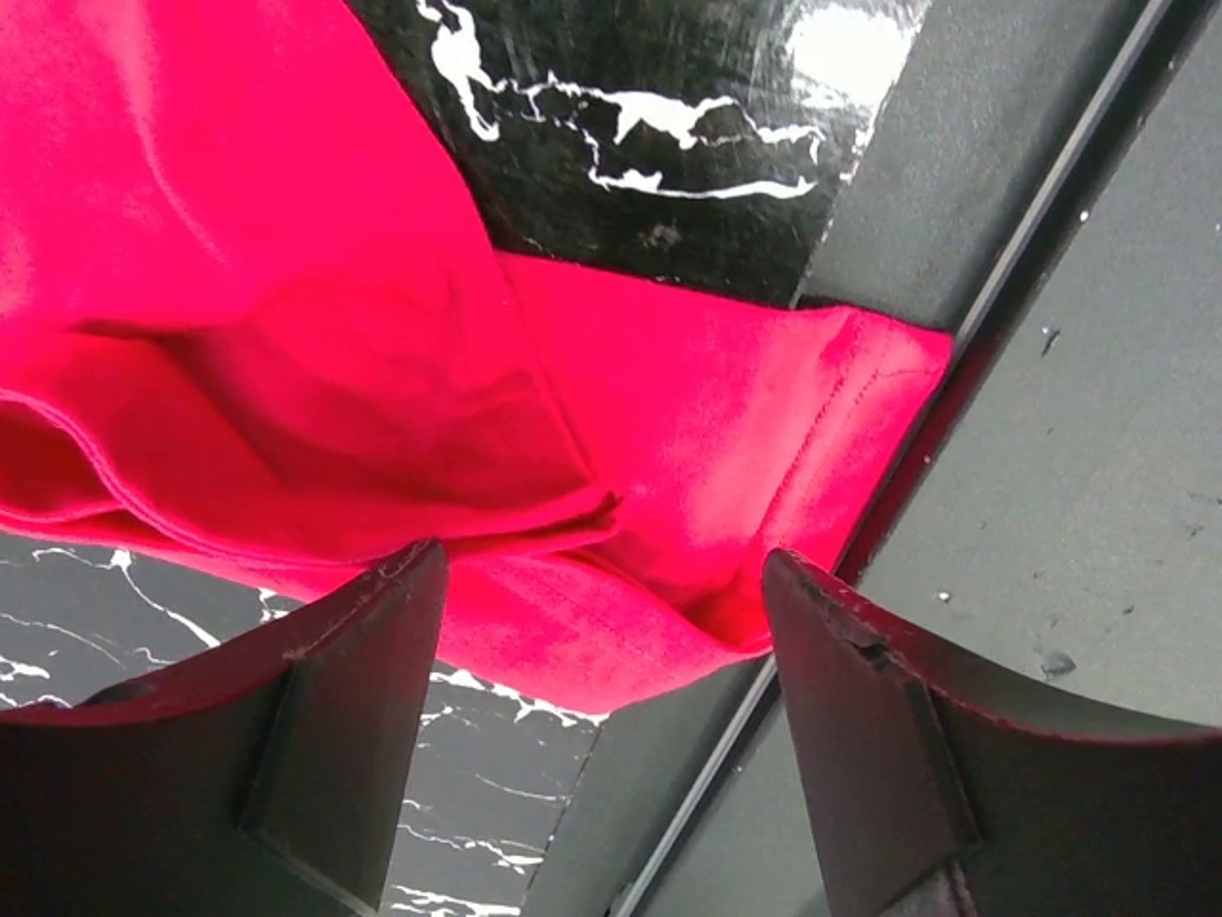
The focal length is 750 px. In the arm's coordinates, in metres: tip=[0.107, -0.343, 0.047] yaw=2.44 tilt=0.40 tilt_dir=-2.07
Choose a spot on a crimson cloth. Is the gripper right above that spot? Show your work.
Crimson cloth: pixel (281, 371)
Where the gripper would land: (617, 486)
Gap right in the picture ~ -0.072 m
Gap up in the picture ~ 0.029 m
Picture right, in the arm's axes = (cos(yaw), sin(yaw)) = (cos(2.44), sin(2.44)) = (-0.764, 0.645)
Picture up, in the arm's axes = (-sin(yaw), cos(yaw)) = (-0.645, -0.764)
Move = gap right * picture right + gap up * picture up = -0.072 * (-0.764, 0.645) + 0.029 * (-0.645, -0.764) = (0.036, -0.069) m
Target = tip + move = (0.107, -0.343) + (0.036, -0.069) = (0.143, -0.412) m
Length of the move = sqrt(0.036**2 + (-0.069)**2) = 0.078 m
Lined up (within 0.02 m)? 0.078 >= 0.02, so no
